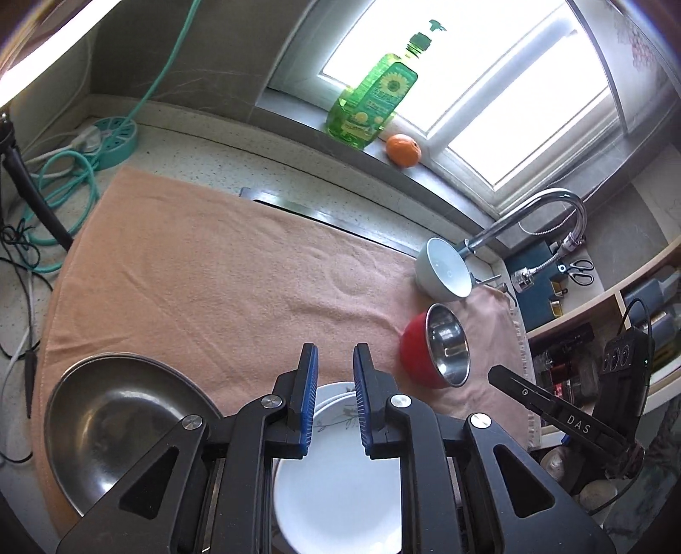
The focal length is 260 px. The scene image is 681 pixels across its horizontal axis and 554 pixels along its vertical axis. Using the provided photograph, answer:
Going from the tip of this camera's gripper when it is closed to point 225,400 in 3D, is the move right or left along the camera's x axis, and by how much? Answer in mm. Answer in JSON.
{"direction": "left", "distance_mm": 97}

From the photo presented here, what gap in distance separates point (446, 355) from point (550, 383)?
573 mm

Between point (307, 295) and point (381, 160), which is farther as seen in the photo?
point (381, 160)

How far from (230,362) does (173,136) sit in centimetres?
39.1

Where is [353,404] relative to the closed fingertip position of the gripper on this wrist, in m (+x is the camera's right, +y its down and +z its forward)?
(0.017, 0.076, 0.089)

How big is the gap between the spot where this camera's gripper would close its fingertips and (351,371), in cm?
16.3

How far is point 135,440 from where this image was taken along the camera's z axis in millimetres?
130

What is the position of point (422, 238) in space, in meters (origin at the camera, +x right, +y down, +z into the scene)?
(0.198, -0.103, 0.570)

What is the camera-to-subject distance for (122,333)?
0.565 feet

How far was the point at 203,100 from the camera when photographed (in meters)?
0.316

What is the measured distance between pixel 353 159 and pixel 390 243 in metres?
0.176

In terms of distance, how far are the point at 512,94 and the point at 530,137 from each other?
6.80 inches

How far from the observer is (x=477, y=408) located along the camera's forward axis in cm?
36.5

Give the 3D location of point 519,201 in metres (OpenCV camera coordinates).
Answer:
(0.586, -0.260, 0.654)

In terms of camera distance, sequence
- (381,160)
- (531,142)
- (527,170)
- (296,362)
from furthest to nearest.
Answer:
(527,170)
(531,142)
(381,160)
(296,362)

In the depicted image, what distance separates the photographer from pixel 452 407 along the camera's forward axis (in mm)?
335

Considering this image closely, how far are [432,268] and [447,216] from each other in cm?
29.1

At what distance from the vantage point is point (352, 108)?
0.360 metres

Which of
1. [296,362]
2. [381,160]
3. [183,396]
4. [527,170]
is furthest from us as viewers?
[527,170]

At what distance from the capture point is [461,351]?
33.1 centimetres

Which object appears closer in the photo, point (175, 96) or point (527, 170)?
point (175, 96)

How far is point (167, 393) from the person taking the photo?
5.68 inches

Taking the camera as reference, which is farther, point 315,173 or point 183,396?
point 315,173

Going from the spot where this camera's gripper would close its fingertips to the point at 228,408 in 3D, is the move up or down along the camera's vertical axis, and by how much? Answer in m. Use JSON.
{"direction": "down", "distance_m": 0.076}

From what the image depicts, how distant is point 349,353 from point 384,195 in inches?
14.03

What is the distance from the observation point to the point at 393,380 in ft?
0.303

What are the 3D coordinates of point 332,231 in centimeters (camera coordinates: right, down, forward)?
(-0.5, -7.3, 36.7)
